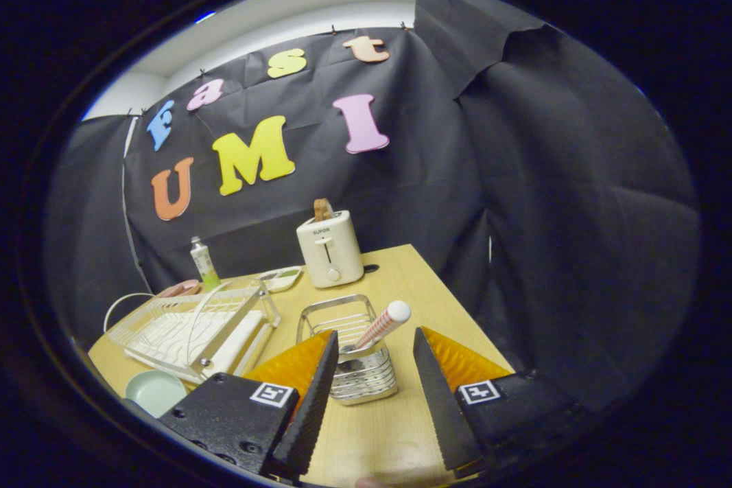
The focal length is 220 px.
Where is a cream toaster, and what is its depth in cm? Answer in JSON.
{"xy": [330, 249], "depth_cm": 47.1}
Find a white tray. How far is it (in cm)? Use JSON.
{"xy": [280, 277], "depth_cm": 61.2}
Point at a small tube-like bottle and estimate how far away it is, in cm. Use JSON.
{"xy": [203, 261], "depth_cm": 53.0}
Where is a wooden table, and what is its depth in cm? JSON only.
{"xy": [411, 282], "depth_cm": 46.0}
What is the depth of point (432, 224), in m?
0.820
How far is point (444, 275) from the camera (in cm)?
87.1
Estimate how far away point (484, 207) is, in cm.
80.5
